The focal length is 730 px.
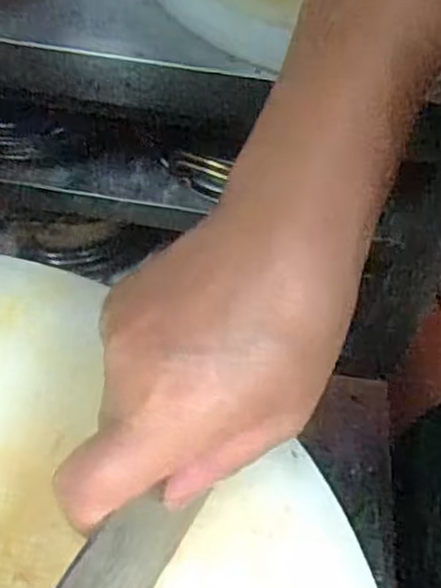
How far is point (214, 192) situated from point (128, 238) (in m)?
0.263

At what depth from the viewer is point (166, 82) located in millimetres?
609

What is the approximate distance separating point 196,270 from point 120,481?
6.8cm

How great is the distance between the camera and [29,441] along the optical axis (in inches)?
12.98

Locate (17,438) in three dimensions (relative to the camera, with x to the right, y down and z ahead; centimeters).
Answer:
(-9.2, 6.5, 33.1)

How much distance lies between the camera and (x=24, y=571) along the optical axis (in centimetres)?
30.2

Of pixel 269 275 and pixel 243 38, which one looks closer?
pixel 269 275

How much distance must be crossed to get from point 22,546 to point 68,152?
61.1cm

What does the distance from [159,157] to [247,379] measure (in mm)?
604

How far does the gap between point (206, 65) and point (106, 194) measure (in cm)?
33.5

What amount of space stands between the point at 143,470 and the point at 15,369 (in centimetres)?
15.4

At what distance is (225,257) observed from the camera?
9.04 inches

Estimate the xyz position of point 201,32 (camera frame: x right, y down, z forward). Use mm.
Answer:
(-17, -220, 609)

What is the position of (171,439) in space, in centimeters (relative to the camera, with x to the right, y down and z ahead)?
(-1.5, 4.3, 21.9)

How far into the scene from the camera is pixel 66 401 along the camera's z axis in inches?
13.39

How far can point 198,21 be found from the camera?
0.615m

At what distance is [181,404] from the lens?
0.219m

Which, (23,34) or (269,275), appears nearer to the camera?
(269,275)

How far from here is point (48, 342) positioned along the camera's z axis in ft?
1.173

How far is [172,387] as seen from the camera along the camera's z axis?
219 mm
